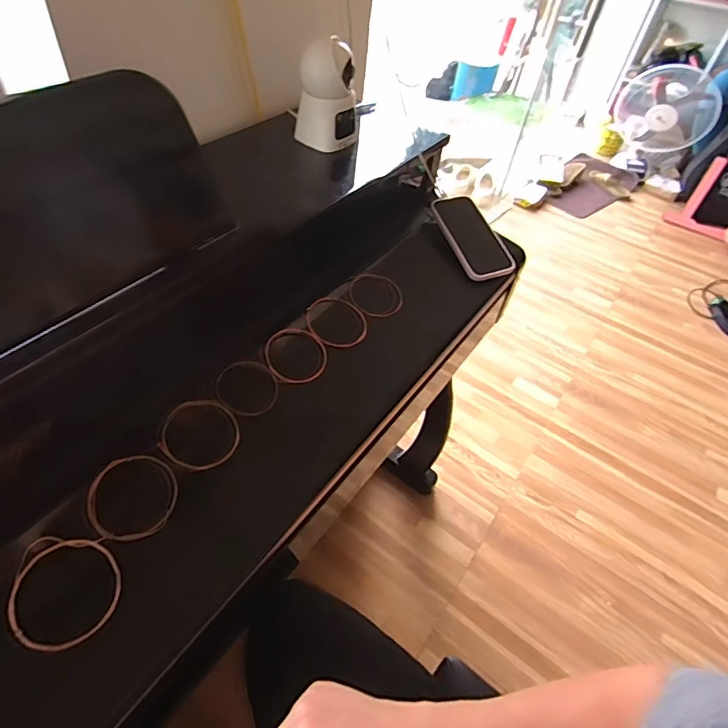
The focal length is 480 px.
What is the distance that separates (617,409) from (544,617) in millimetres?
676

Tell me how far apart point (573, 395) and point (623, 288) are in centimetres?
59.7

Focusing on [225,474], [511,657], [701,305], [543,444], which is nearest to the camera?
[225,474]

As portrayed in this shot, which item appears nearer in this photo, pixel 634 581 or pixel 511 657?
pixel 511 657

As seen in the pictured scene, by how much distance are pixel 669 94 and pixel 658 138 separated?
0.740 feet

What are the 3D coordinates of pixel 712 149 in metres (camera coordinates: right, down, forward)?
(1.469, -0.923, 2.036)

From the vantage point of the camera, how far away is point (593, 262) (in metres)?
1.928

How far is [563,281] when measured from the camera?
73.23 inches

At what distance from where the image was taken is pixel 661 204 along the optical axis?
2.199 meters

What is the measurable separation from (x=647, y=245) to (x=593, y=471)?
1.157 meters

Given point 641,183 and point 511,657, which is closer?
point 511,657

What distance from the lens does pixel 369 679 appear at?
0.608 meters

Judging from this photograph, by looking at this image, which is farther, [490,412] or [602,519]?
[490,412]

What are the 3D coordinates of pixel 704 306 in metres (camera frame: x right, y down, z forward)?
(1.215, -0.217, 1.773)

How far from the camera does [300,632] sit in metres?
0.613

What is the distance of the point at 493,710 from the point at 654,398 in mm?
1450

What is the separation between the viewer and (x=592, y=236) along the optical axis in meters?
2.028

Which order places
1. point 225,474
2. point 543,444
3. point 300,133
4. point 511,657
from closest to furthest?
point 300,133
point 225,474
point 511,657
point 543,444

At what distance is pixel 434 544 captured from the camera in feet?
4.039

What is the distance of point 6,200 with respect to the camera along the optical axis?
67.1cm

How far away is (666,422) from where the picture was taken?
4.936 feet

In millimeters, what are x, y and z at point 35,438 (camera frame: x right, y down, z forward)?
(-270, 59, 380)

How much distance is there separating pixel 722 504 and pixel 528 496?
20.30 inches
